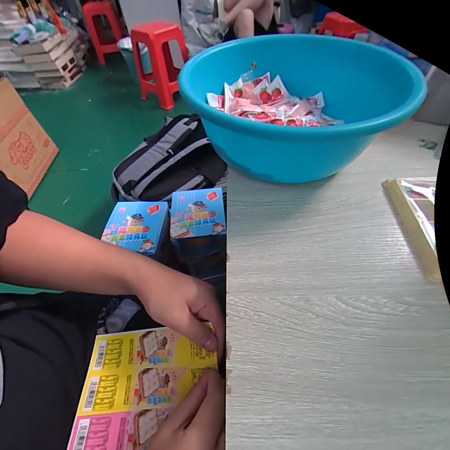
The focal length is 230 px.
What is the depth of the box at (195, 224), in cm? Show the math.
Endpoints: (194, 189), (194, 260)
True size ≈ 20.1 cm
Apparent size = 260 − 189 = 71 px
Depth = focal length × true size ÷ apparent size = 230 × 20.1 ÷ 71 = 65.1 cm
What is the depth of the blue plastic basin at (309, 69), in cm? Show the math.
Endpoints: (180, 94), (426, 94)
True size ≈ 34.6 cm
Apparent size = 426 − 180 = 246 px
Depth = focal length × true size ÷ apparent size = 230 × 34.6 ÷ 246 = 32.3 cm
